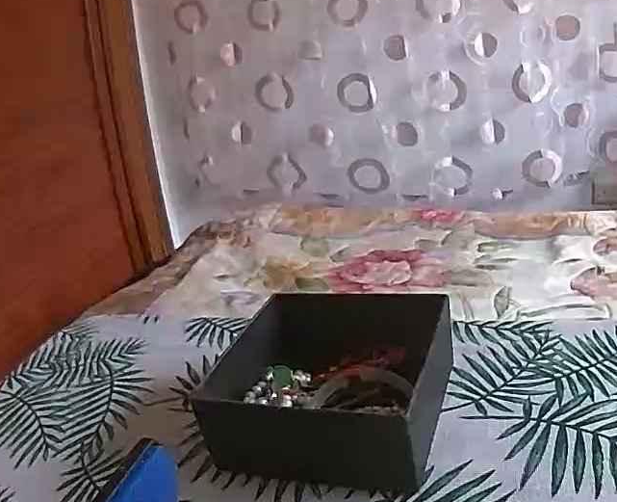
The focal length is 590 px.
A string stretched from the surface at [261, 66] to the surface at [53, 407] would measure 199.4 centimetres.
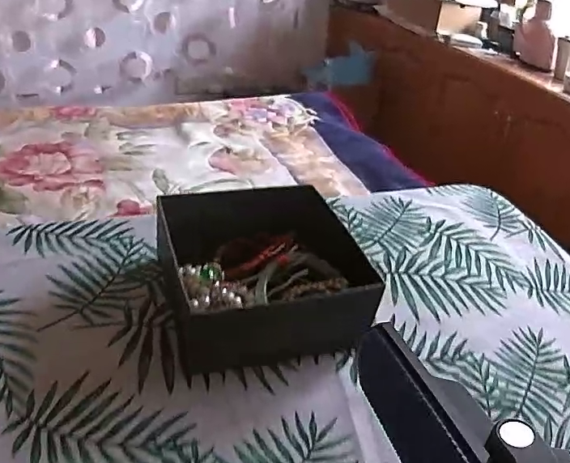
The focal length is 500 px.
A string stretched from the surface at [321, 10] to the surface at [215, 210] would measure 215.2 centimetres.
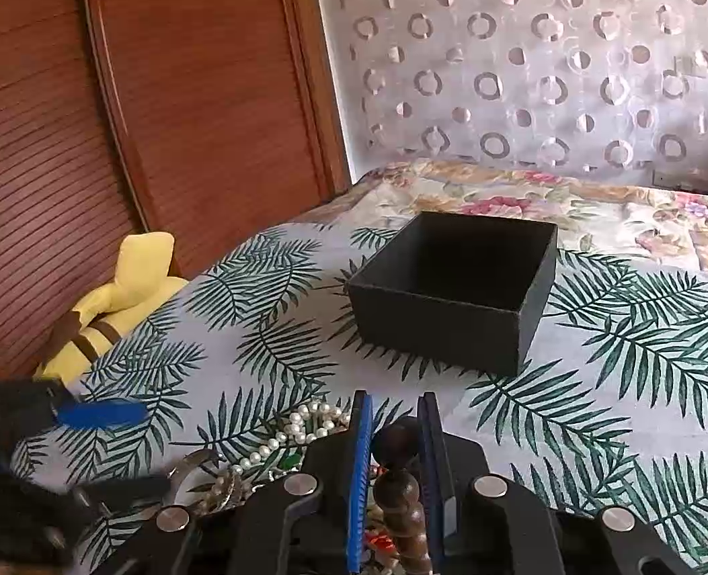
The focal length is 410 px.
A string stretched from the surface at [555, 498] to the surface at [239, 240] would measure 115.5 centimetres.
